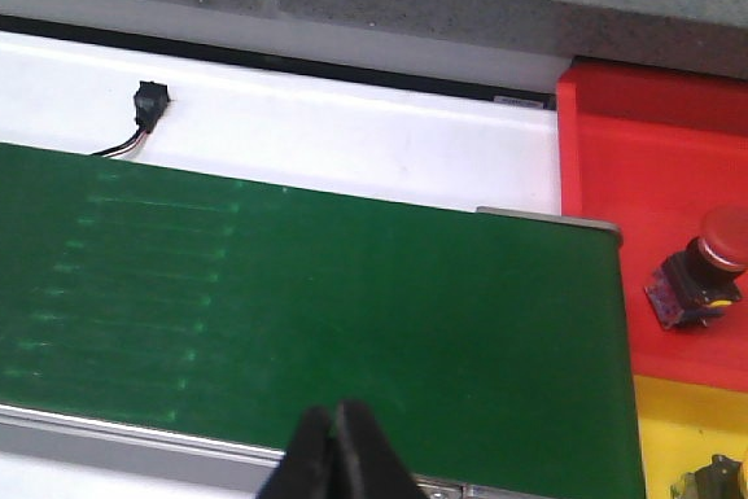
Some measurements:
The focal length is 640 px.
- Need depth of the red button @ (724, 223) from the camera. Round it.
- 34 centimetres.
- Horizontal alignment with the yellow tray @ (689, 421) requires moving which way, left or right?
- Right.
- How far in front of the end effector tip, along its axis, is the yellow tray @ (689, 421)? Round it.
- 21 centimetres.
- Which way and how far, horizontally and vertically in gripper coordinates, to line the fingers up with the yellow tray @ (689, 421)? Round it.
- Right 19 centimetres, down 13 centimetres.
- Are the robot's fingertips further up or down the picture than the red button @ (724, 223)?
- Down.
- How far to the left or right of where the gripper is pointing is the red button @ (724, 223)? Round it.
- Right 20 centimetres.
